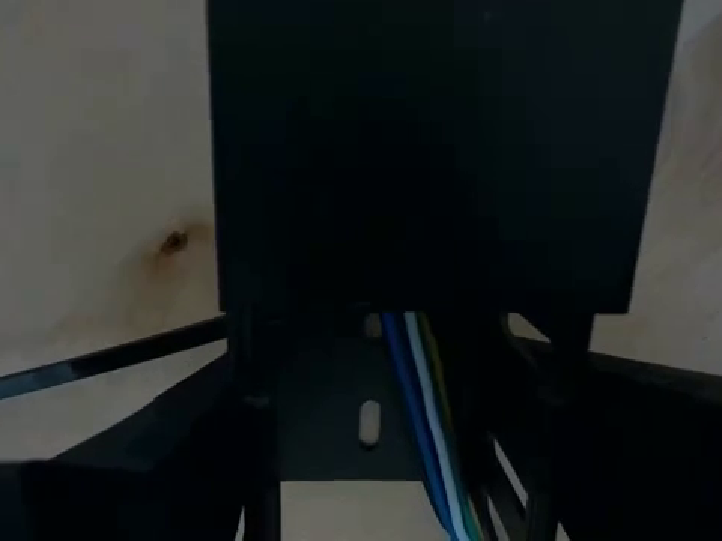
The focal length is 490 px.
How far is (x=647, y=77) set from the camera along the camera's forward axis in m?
0.063

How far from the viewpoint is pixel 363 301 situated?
0.069 meters

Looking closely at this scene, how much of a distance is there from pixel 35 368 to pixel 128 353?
0.073ft

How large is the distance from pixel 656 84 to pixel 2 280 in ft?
0.417

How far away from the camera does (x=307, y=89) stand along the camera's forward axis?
0.062 metres

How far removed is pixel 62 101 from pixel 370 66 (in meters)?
0.072

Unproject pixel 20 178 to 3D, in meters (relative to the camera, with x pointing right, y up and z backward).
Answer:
(-0.072, 0.020, -0.099)

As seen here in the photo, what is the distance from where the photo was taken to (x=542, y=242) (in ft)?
0.221

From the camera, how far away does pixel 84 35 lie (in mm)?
94

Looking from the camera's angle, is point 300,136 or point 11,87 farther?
point 11,87

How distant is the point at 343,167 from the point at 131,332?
0.074 meters

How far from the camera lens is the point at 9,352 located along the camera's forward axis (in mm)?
108

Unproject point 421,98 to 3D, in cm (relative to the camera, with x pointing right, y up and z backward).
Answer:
(0.8, 2.2, -6.3)

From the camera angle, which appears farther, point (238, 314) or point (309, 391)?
point (309, 391)

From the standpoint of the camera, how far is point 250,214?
0.065m

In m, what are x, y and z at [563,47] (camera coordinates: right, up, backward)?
(0.025, 0.028, -0.062)

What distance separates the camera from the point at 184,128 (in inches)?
3.93

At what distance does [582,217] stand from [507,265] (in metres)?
0.012

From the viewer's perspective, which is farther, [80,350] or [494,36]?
[80,350]

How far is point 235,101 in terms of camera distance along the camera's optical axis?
6.2cm
